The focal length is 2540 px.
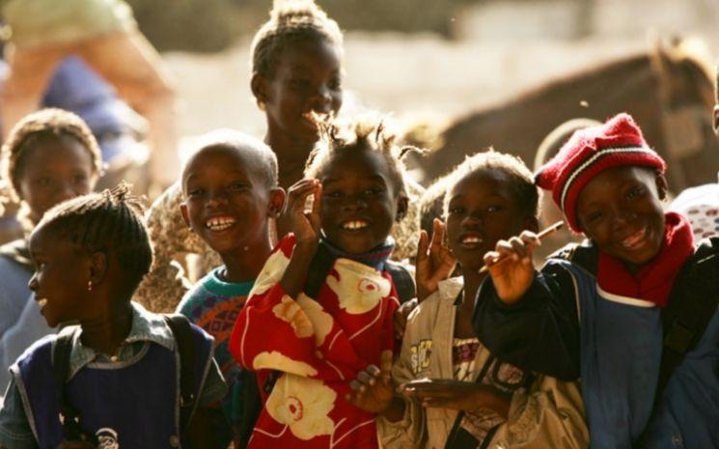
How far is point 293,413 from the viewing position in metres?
7.16

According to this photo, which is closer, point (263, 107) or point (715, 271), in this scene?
point (715, 271)

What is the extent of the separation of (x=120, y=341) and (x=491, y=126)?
36.5 feet

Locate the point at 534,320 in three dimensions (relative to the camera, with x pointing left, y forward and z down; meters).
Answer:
(-0.45, 6.58, 0.25)

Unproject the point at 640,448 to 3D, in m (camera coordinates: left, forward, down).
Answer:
(-0.74, 6.67, 0.59)

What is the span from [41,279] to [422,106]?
26779 millimetres

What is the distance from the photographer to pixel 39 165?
9776 mm

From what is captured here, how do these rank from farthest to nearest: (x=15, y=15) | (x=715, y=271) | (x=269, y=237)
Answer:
(x=15, y=15), (x=269, y=237), (x=715, y=271)

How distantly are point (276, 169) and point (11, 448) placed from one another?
1593 millimetres

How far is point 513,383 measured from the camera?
6.90 m

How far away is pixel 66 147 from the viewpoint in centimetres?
983

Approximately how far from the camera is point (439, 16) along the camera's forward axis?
132 ft

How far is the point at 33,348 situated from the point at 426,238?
1.24 meters

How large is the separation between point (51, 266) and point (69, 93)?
1080 centimetres

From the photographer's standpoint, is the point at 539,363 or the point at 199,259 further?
the point at 199,259

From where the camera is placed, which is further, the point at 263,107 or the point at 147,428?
the point at 263,107

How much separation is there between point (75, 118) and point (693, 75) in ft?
22.5

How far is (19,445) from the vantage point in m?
6.94

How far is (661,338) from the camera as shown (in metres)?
6.67

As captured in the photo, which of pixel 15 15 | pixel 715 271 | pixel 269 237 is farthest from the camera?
pixel 15 15

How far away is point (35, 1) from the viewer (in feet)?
59.0

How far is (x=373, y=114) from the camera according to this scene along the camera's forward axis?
781cm

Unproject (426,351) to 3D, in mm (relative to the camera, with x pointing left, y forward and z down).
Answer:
(-185, 7074, 355)
